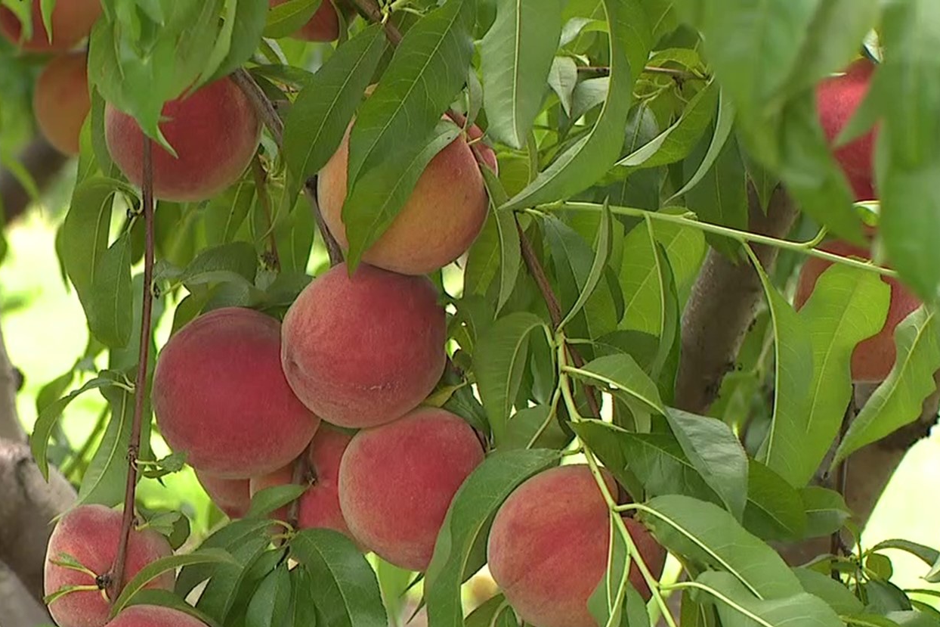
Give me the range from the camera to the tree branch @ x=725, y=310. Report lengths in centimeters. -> About 132.0cm.
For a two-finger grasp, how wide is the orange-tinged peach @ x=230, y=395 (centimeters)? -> About 7.6cm.
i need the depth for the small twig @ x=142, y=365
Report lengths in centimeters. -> About 100.5cm.
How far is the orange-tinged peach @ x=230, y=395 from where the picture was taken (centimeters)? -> About 104.0cm.
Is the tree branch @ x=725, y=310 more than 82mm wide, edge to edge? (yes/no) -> No.
